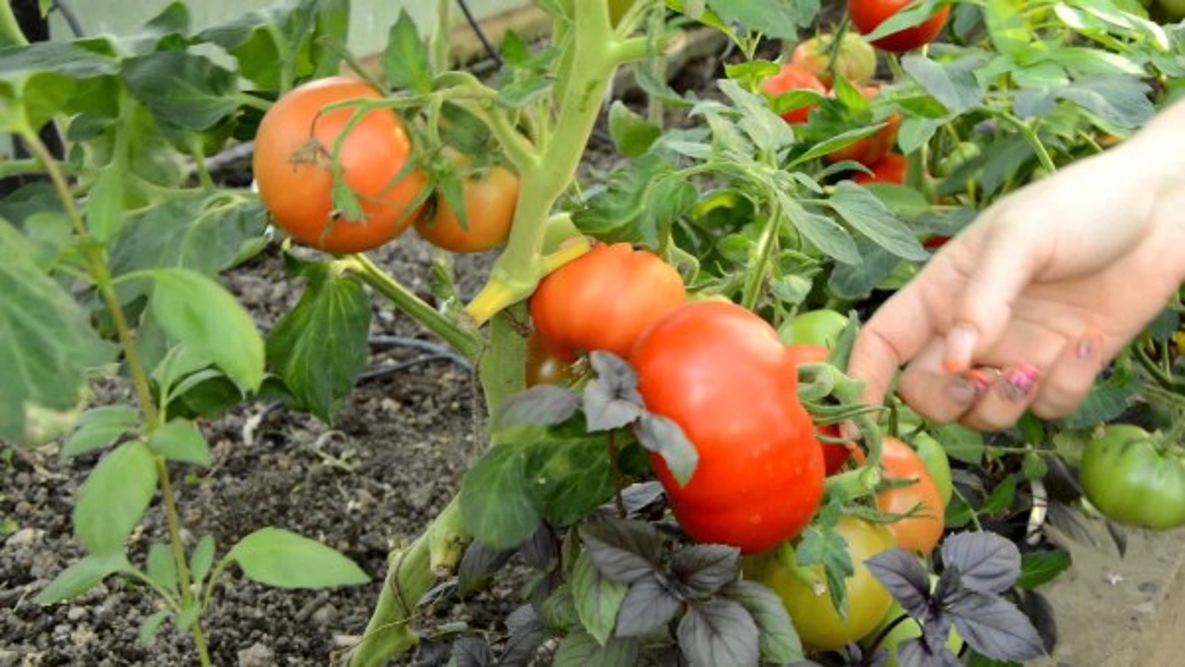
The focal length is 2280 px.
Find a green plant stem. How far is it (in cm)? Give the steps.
Location: (415, 306)
Endpoints: (342, 257), (480, 352)
Apparent size = sqrt((480 - 342)**2 + (352 - 257)**2) = 168 px
True size ~ 7.3 cm
Distance = focal length * true size / apparent size = 2280 * 7.3 / 168 = 99.1 cm
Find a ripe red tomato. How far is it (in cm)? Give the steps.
Location: (731, 425)
Endpoints: (692, 302), (773, 545)
Apparent size = sqrt((773 - 692)**2 + (545 - 302)**2) = 256 px
True size ~ 10.0 cm
Distance = focal length * true size / apparent size = 2280 * 10.0 / 256 = 89.1 cm
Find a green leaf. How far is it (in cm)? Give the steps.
Location: (322, 342)
Endpoints: (311, 411), (336, 273)
Apparent size = sqrt((336 - 311)**2 + (411 - 273)**2) = 140 px
True size ~ 6.1 cm
Distance = focal length * true size / apparent size = 2280 * 6.1 / 140 = 99.3 cm
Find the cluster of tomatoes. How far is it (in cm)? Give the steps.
Location: (741, 425)
Endpoints: (571, 263), (907, 626)
Apparent size = sqrt((907 - 571)**2 + (626 - 263)**2) = 495 px
True size ~ 19.7 cm
Distance = focal length * true size / apparent size = 2280 * 19.7 / 495 = 90.7 cm
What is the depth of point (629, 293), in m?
0.949
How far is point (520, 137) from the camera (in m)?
0.931
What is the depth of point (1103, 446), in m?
1.227
